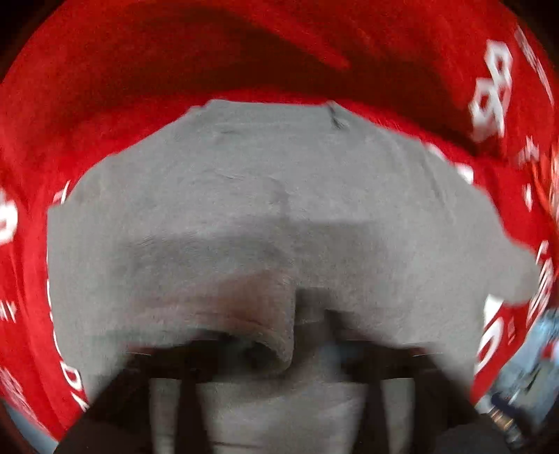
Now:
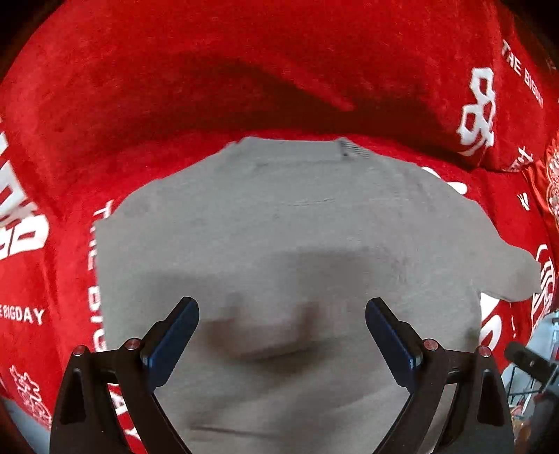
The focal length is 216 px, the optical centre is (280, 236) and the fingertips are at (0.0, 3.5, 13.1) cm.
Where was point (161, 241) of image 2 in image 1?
[109, 228]
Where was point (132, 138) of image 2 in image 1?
[87, 110]
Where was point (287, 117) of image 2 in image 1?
[263, 75]
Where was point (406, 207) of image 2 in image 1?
[407, 189]
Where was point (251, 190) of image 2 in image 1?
[212, 163]
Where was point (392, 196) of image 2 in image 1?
[391, 175]
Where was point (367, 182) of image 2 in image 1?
[360, 156]
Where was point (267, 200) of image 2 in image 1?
[231, 175]
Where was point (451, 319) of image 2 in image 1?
[452, 321]
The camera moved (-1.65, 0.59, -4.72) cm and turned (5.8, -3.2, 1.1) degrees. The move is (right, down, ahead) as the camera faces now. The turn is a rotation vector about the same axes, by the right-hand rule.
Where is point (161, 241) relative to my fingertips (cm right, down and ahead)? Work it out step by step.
Same point in image 1: (109, 228)
Lens distortion: too large to triangulate
Estimated depth ≈ 20.0 cm
Right of the camera ≈ -12.3 cm
Down from the camera ≈ 0.5 cm
From the fingertips = (right, down, depth) - fingertips = (-12.3, 0.5, 20.0) - (0.0, 3.5, 13.1) = (-12.3, -3.0, 6.9) cm
Would closing now pinch that exact spot? no
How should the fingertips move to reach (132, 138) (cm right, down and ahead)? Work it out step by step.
Same point in image 1: (87, 110)
Lens distortion: too large to triangulate
Estimated depth ≈ 18.2 cm
Right of the camera ≈ -16.7 cm
Down from the camera ≈ -11.1 cm
From the fingertips = (right, down, depth) - fingertips = (-16.7, -11.1, 18.2) - (0.0, 3.5, 13.1) = (-16.7, -14.6, 5.1) cm
Would closing now pinch that exact spot? no
